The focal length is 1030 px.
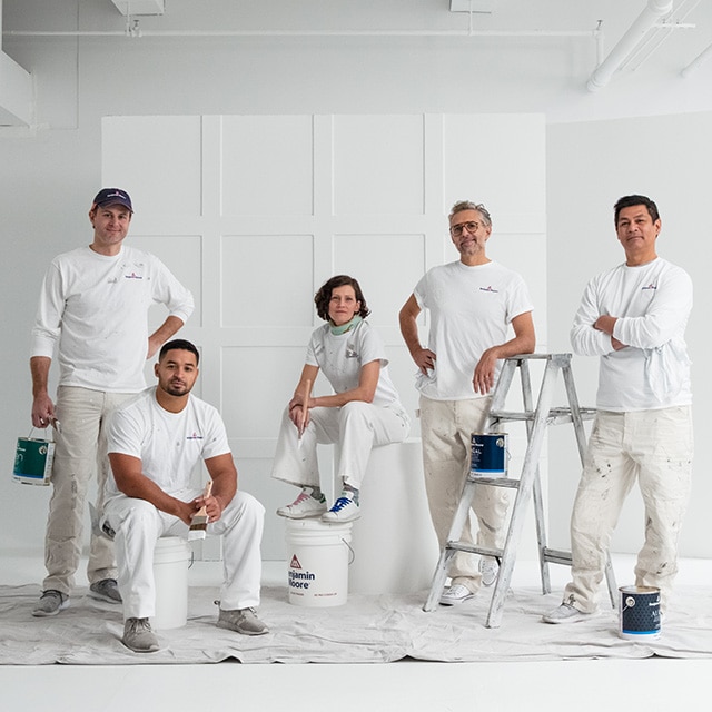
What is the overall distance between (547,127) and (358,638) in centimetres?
362

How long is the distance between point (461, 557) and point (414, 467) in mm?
466

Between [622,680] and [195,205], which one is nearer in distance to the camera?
[622,680]

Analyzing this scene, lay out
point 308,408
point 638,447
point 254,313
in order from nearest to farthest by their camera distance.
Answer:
point 638,447 → point 308,408 → point 254,313

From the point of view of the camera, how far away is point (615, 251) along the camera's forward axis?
6.11 metres

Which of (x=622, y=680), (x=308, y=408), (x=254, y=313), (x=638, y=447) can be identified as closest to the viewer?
(x=622, y=680)

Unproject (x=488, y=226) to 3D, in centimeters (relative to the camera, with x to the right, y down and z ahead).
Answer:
(58, -56, 449)

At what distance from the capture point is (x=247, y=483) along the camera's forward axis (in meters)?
5.68

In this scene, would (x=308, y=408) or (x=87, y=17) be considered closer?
(x=308, y=408)

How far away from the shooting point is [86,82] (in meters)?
6.53

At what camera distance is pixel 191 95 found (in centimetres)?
649

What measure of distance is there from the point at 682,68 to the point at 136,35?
3425 mm

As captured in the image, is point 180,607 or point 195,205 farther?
point 195,205

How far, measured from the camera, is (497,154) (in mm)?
5691

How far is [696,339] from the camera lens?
5.91 meters

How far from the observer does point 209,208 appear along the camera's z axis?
571 centimetres

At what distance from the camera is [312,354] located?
4879 millimetres

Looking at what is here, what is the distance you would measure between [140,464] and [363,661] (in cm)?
110

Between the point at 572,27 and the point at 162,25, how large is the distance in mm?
2589

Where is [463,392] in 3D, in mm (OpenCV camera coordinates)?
(467, 157, 4477)

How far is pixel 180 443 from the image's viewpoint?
13.0ft

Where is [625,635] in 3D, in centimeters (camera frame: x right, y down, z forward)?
(96, 99, 365)

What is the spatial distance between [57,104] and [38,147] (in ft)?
0.99
